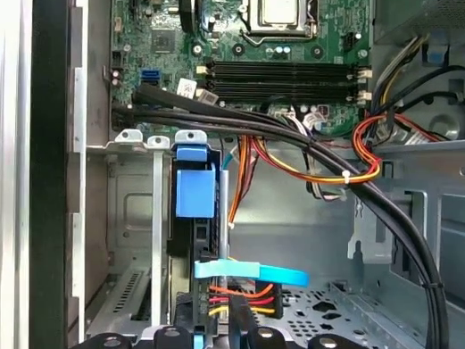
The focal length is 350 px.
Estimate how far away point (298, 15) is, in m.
0.332
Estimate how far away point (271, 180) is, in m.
0.354
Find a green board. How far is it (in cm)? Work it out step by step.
Pixel: (153, 40)
Endpoints: (112, 27), (369, 27)
Size in pixels = 369 - 112 = 257 px
Actual size ≈ 24.6 cm
Depth = focal length × actual size / size in pixels = 350 × 24.6 / 257 = 33.5 cm
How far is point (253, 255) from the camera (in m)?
0.353
